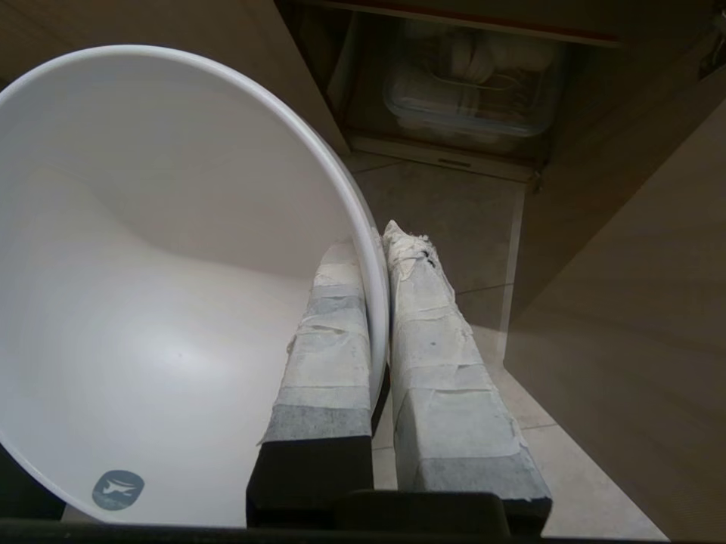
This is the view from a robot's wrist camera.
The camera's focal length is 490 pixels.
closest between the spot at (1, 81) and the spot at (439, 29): spot at (439, 29)
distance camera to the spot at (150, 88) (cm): 12
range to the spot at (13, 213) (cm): 13
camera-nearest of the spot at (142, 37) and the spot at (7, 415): spot at (7, 415)
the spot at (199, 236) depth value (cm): 17
